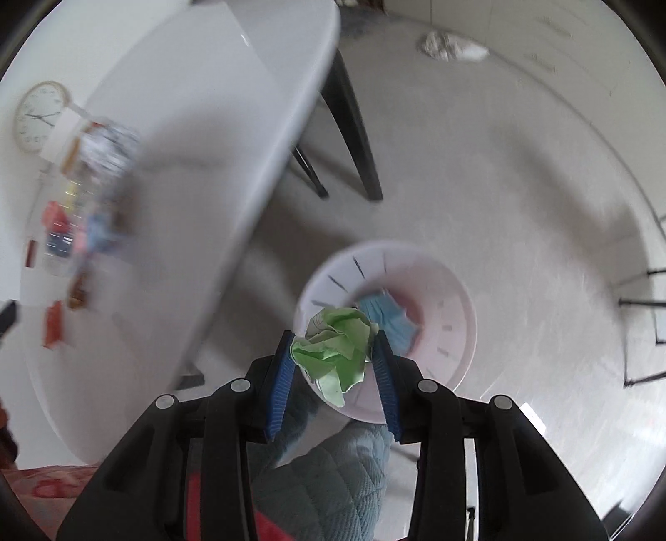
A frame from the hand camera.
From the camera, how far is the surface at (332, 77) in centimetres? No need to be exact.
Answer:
I'd say 35 centimeters.
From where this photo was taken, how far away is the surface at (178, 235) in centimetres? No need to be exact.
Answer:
It's 15 centimeters away.
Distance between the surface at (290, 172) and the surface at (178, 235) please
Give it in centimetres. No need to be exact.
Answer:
~94 centimeters
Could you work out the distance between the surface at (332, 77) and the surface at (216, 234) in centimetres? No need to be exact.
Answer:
39 centimeters
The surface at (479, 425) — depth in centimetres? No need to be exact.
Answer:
I'd estimate 6 centimeters.
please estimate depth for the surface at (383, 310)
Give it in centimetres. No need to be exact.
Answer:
Somewhere near 53 centimeters.
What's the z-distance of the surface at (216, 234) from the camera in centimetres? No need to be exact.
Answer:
I'd say 14 centimeters.
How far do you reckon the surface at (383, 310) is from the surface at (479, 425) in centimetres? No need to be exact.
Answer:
Just about 47 centimeters.
